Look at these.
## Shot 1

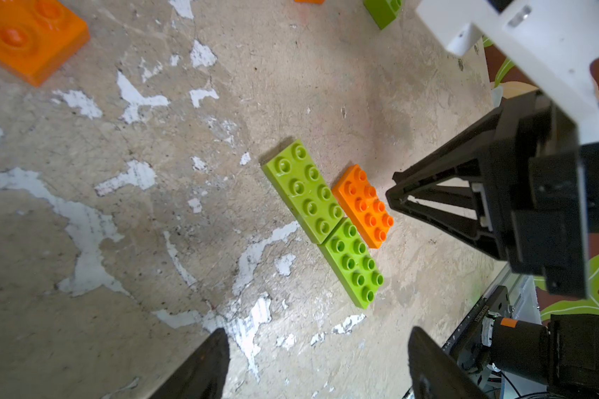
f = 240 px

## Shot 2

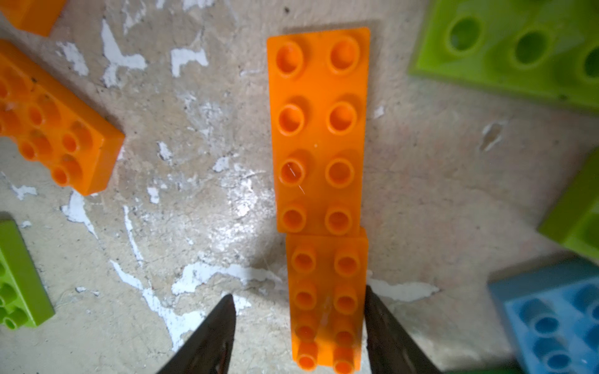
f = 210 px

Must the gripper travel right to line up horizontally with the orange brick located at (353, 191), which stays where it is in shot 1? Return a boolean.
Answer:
true
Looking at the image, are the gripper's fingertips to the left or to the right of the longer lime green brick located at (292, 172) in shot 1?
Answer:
right
